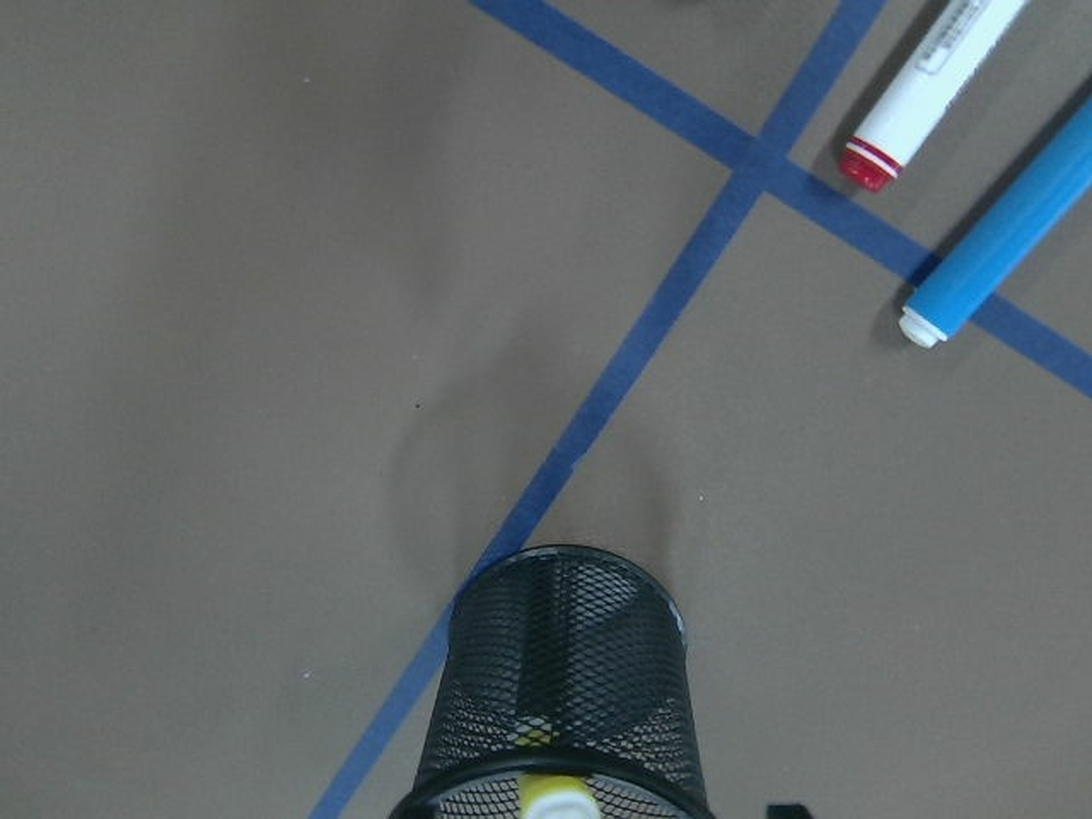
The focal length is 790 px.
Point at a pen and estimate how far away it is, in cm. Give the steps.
Location: (1055, 180)
Edges: (990, 209), (1033, 248)
Size in the image = sqrt((1033 - 990)^2 + (248 - 209)^2) = 58 px
Actual size ≈ 1.5 cm
Distance from the camera = focal length * actual size / size in the image = 790 * 1.5 / 58 = 20.4 cm
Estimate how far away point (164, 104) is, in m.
0.219
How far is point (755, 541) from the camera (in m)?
0.260
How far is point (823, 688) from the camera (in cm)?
28.1
